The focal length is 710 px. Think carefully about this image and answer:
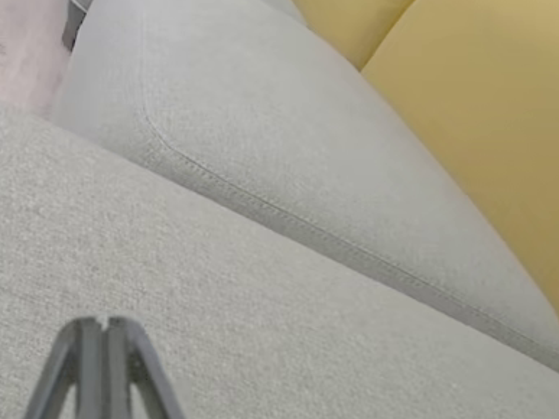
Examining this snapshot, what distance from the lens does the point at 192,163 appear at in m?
0.62

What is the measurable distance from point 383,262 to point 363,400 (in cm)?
37.8

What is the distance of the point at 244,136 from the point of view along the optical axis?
2.231 feet

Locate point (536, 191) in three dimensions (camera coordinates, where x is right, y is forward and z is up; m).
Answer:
(0.339, 1.079, 0.021)

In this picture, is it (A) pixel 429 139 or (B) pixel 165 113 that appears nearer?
(B) pixel 165 113

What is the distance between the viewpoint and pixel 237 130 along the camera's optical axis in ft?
2.23

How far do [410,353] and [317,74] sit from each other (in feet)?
2.43

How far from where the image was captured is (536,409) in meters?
0.45

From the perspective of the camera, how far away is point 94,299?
25.9cm

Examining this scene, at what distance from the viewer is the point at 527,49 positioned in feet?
4.20

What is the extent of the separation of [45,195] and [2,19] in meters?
1.54

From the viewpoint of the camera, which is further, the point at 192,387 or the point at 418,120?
the point at 418,120

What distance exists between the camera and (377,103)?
49.63 inches

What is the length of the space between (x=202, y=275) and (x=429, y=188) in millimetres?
608

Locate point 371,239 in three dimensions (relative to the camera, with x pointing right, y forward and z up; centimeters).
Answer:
(8.2, 69.4, -2.9)

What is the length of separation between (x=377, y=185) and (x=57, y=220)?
51.7cm

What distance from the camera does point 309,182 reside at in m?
0.69

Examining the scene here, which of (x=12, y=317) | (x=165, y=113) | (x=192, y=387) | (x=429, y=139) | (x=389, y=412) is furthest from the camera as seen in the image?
(x=429, y=139)

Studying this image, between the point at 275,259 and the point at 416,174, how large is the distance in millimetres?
534

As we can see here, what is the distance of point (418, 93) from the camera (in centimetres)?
148.3

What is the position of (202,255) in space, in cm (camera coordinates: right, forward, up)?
(-3.8, 35.3, -2.2)

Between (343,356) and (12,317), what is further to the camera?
(343,356)

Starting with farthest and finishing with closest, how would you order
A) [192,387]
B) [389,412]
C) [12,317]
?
[389,412] → [192,387] → [12,317]
